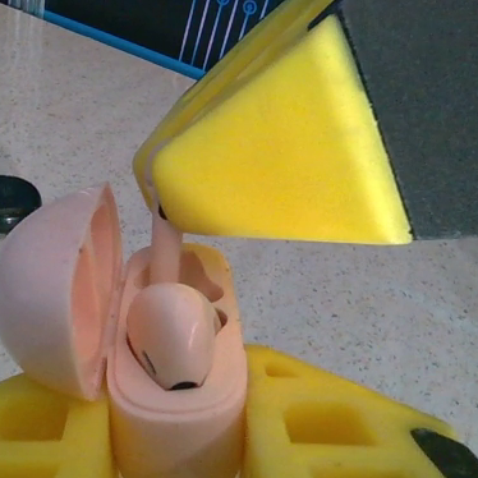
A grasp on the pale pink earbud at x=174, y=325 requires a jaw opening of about 1.3 cm.
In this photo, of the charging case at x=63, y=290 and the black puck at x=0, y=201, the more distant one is the black puck.
